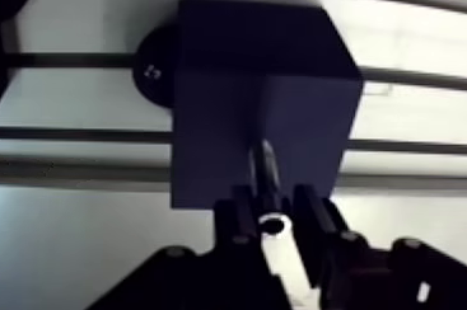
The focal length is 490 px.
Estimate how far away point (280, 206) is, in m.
0.17
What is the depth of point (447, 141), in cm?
28.6
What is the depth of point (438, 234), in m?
0.33
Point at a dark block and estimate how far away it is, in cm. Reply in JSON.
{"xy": [269, 78], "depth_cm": 18.1}
